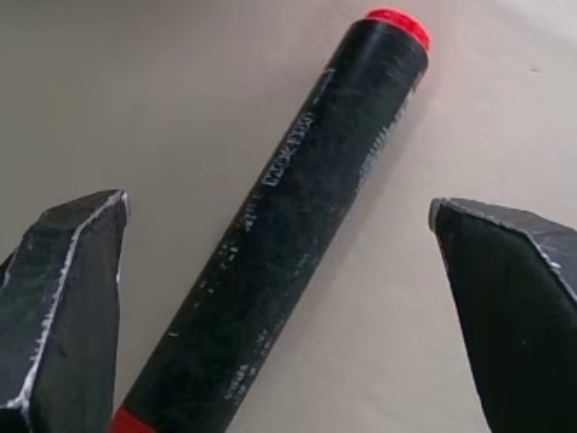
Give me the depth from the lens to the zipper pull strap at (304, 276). I can't tell, because I don't see any zipper pull strap.
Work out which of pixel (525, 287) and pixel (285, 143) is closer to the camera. pixel (525, 287)
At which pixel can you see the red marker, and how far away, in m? (282, 244), 0.128 m
